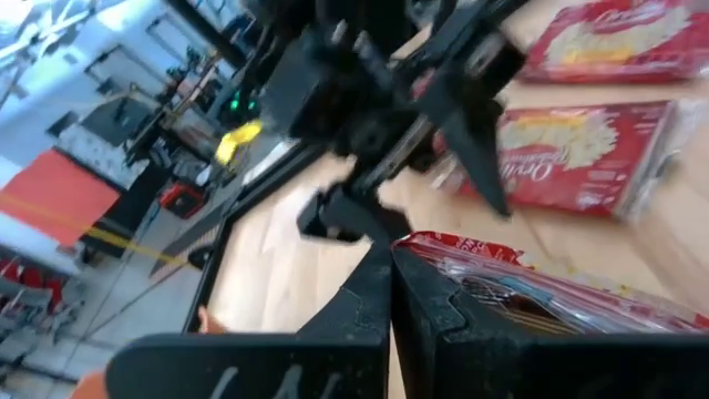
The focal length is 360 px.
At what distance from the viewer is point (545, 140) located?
302 mm

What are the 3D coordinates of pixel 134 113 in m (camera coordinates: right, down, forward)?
(-2.634, -1.056, 4.203)

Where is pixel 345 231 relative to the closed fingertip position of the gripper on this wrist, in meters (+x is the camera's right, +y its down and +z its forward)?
(-0.018, 0.000, 0.132)

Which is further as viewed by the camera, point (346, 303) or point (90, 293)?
point (90, 293)

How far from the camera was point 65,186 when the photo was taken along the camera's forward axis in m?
4.774

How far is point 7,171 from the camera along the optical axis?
446.3cm

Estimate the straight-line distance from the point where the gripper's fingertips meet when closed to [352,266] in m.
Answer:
0.292

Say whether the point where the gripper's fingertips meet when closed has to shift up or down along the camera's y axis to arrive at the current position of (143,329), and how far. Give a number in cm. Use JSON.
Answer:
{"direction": "down", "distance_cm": 114.4}

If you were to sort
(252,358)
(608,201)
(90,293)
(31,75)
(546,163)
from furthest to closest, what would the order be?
(90,293), (31,75), (546,163), (608,201), (252,358)

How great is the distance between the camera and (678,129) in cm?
24.5

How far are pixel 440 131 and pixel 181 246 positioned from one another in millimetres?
4324

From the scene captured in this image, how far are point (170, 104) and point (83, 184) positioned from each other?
1760mm

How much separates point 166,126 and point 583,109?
16.076 ft

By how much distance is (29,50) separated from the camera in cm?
430.2

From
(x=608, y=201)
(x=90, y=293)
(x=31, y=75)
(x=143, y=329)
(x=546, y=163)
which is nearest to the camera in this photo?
(x=608, y=201)

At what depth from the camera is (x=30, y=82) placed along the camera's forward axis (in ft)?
14.434

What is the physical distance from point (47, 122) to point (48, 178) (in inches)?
29.21

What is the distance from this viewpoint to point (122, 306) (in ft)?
13.438

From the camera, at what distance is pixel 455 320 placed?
0.062 m

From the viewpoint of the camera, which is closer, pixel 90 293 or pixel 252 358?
pixel 252 358

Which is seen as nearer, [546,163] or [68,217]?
[546,163]

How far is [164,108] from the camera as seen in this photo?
14.401 ft

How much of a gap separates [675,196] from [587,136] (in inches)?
2.90

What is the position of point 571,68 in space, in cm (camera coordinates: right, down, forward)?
(20.1, -12.7, 33.4)

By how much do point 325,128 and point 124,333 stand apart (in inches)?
166.75

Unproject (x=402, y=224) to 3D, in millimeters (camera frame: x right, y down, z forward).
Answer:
(33, 15, 259)

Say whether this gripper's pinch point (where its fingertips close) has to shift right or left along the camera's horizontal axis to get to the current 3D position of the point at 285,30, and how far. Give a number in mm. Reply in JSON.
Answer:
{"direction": "left", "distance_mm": 56}
